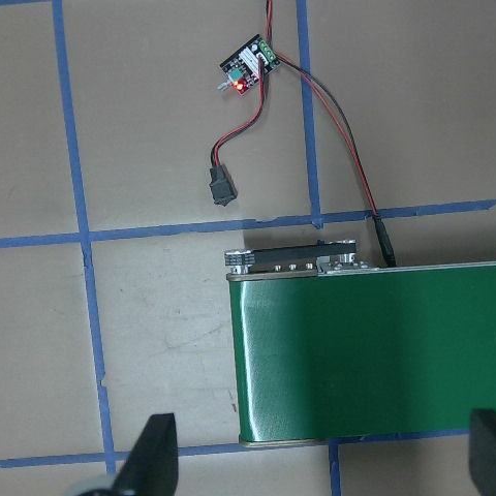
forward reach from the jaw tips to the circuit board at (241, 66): 33.6 cm.
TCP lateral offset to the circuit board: 5.5 cm left.
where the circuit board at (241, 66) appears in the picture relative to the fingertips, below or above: Above.
